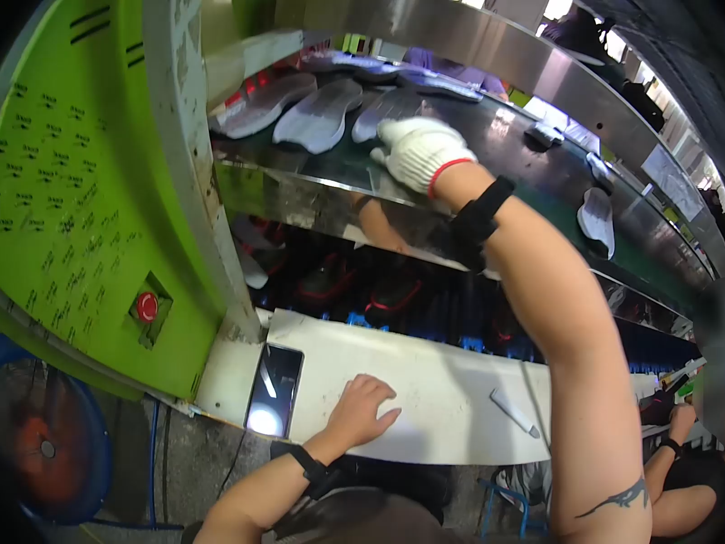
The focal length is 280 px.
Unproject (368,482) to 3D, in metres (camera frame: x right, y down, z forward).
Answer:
(0.006, 0.497, 0.518)

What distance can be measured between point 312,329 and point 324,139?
346 millimetres

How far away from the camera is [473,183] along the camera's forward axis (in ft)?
0.792

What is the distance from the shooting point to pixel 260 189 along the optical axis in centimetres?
42.9

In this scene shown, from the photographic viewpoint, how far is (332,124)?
1.274 ft

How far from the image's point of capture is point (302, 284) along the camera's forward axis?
568mm

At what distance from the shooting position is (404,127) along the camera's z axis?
277 mm

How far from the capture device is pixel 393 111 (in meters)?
0.463

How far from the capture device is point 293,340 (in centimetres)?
50.9

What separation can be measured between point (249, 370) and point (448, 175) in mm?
449

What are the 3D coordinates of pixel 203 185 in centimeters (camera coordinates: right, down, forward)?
(-13.4, -7.1, 19.7)

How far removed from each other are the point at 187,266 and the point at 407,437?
1.562ft

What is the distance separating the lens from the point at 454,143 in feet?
0.878

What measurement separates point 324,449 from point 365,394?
0.384 ft

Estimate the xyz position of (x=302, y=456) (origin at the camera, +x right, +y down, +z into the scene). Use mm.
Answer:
(-93, 276, 343)

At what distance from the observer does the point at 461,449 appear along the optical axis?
440 mm

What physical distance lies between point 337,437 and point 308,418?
82 mm
